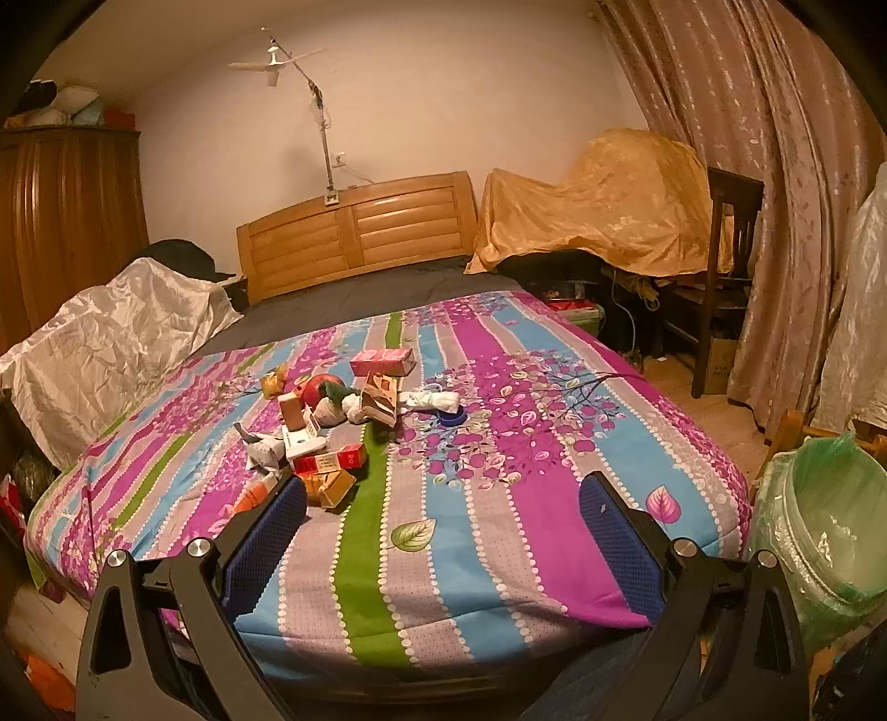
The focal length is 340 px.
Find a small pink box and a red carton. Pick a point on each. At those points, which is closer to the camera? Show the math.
Small pink box: pixel (389, 361), depth ≈ 68.2 cm
Red carton: pixel (352, 456), depth ≈ 39.5 cm
Compare the depths: 39.5 < 68.2
Answer: red carton
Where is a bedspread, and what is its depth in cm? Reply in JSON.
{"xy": [460, 557], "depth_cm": 27.7}
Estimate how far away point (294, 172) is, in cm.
171.0
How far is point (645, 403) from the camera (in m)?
0.433
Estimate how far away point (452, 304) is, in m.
1.111
